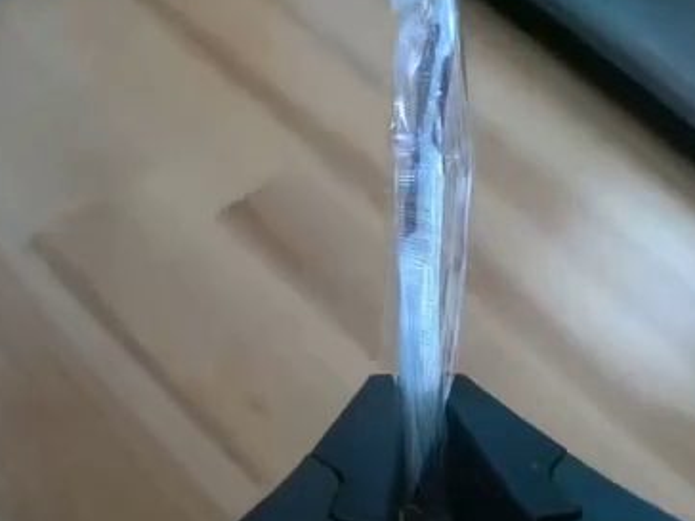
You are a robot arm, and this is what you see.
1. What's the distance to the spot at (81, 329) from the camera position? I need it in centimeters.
15.2
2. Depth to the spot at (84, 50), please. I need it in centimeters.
20.5
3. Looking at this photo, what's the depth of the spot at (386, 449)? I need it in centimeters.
7.5
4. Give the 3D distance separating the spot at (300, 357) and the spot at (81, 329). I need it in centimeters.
5.5
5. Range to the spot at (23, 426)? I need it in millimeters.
136
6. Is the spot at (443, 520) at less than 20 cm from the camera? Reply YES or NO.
YES.
